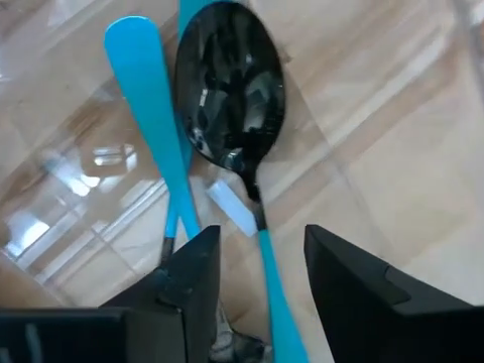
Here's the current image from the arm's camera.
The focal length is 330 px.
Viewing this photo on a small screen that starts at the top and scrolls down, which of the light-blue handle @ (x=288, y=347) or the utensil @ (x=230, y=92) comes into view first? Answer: The utensil.
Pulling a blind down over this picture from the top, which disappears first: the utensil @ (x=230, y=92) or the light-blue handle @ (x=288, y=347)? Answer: The utensil.
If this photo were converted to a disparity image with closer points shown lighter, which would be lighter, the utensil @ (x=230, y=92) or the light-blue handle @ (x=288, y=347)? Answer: The utensil.
